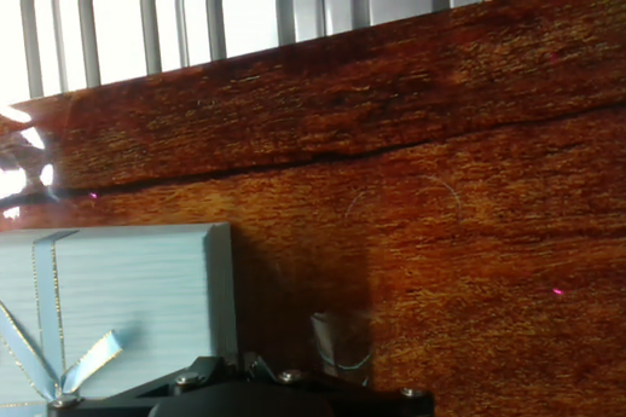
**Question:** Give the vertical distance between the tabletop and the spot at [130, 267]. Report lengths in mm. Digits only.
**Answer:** 84

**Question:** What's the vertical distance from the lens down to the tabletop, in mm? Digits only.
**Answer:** 301

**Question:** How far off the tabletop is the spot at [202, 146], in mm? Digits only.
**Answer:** 0

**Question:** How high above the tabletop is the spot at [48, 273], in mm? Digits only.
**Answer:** 94

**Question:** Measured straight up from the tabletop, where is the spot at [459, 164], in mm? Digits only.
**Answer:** 0

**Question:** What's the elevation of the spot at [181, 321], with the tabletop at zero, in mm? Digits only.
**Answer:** 77

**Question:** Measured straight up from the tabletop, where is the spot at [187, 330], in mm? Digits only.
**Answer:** 76

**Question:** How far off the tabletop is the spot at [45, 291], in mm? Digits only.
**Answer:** 94

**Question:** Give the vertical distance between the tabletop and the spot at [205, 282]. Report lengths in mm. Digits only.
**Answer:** 72

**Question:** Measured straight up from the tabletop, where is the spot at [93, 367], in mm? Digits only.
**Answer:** 91

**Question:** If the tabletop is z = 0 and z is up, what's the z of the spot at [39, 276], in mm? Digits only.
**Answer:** 94

